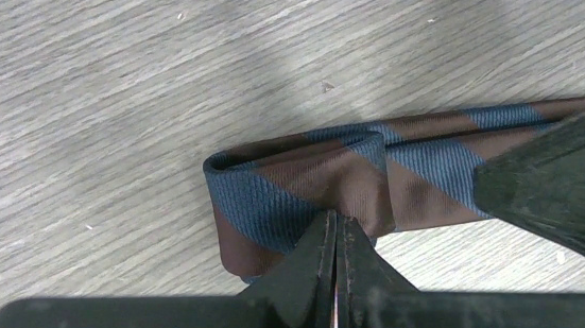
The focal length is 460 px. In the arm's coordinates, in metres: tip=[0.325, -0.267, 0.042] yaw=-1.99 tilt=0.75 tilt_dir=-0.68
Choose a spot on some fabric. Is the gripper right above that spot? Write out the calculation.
Fabric: pixel (383, 170)
Spot straight below the gripper: (317, 205)
Error right in the picture ≈ 0.019 m
Error up in the picture ≈ 0.015 m
Picture right, in the arm's axes = (cos(yaw), sin(yaw)) = (cos(-1.99), sin(-1.99)) = (-0.407, -0.913)
Picture up, in the arm's axes = (-sin(yaw), cos(yaw)) = (0.913, -0.407)
Move = error right × picture right + error up × picture up = 0.019 × (-0.407, -0.913) + 0.015 × (0.913, -0.407) = (0.006, -0.023) m
New position = tip + move = (0.325, -0.267) + (0.006, -0.023) = (0.331, -0.290) m
Distance to move = √(0.006² + (-0.023)²) = 0.024 m
Lined up (within 0.02 m)? 0.024 ≥ 0.02, so no
